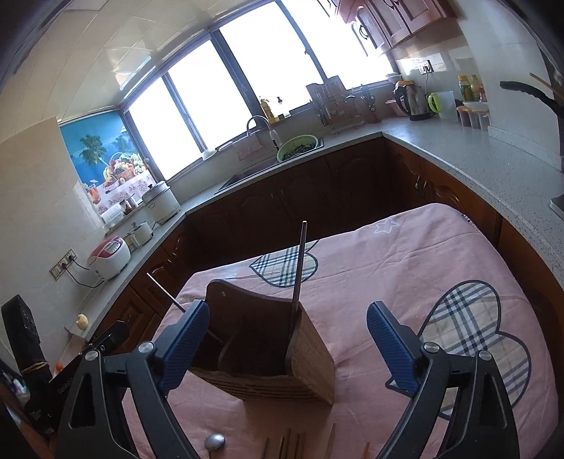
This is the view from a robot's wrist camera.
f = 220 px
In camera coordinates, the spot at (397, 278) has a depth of 318 mm.
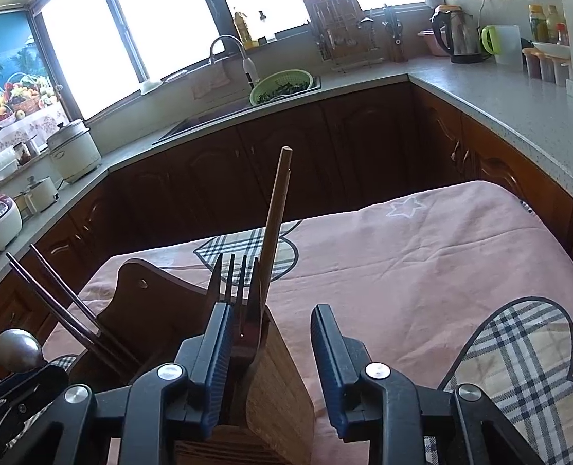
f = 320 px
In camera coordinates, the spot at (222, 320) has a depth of 103 mm.
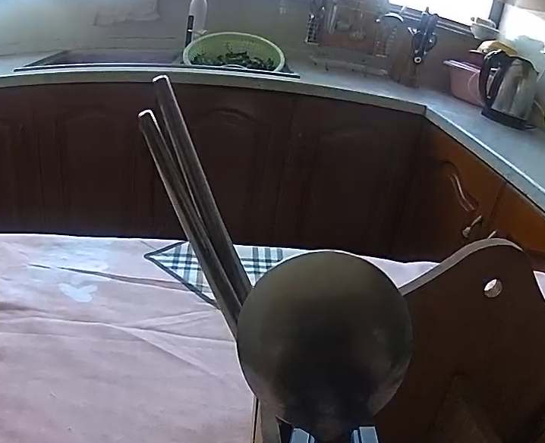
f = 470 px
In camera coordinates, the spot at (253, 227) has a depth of 1361 mm.
